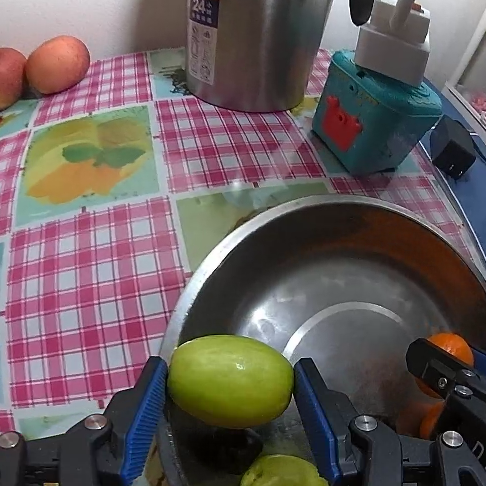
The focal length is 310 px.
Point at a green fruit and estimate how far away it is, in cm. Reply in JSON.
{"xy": [234, 383], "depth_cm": 10.2}
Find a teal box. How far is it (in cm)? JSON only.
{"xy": [372, 117], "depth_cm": 17.3}
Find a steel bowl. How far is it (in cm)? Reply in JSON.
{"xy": [339, 281], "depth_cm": 18.8}
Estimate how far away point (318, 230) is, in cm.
17.9
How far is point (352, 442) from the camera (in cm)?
7.0
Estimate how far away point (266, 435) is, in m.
0.151
